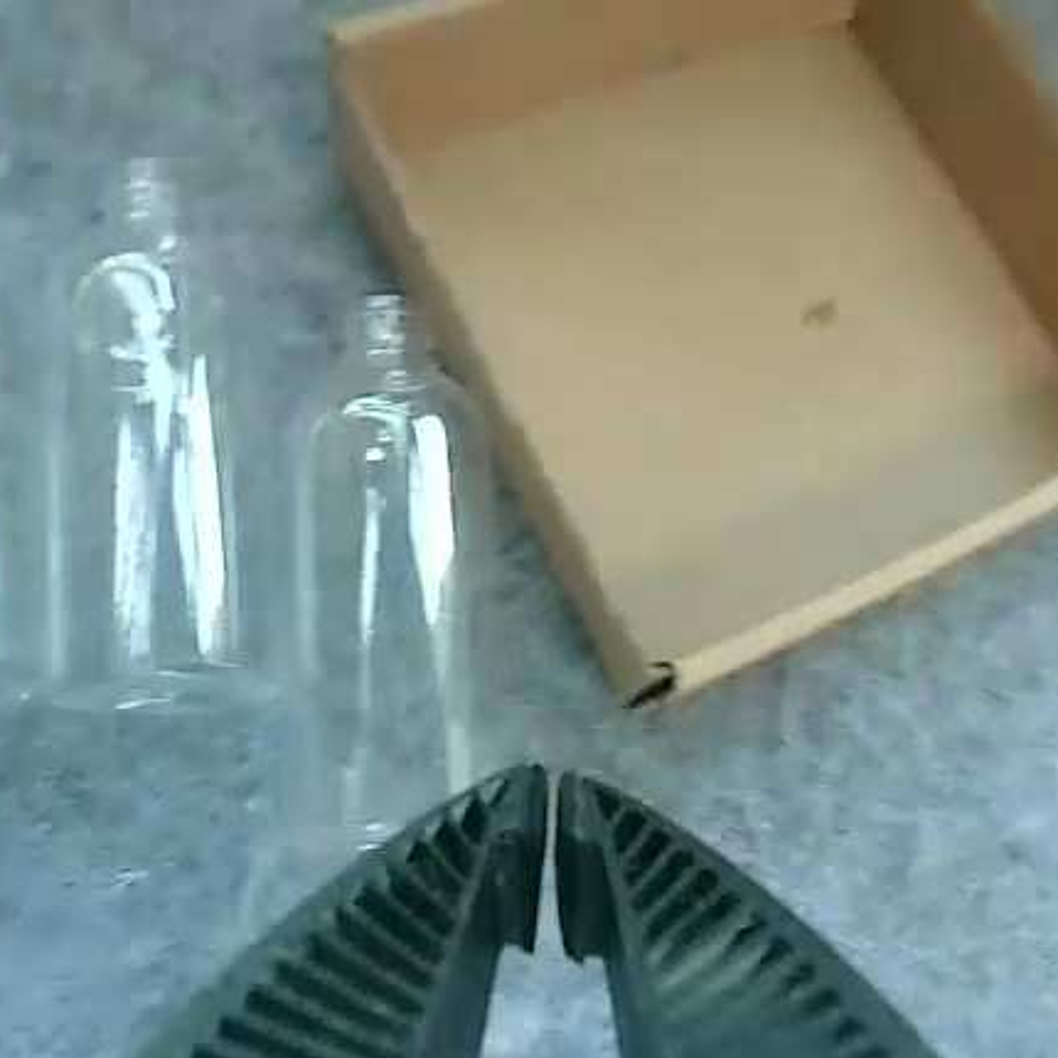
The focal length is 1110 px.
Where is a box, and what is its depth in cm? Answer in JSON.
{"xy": [751, 323], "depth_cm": 27.2}
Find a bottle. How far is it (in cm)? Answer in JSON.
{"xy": [385, 567], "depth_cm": 24.0}
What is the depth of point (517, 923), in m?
0.12
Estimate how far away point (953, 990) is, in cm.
24.0
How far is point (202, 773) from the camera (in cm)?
22.2
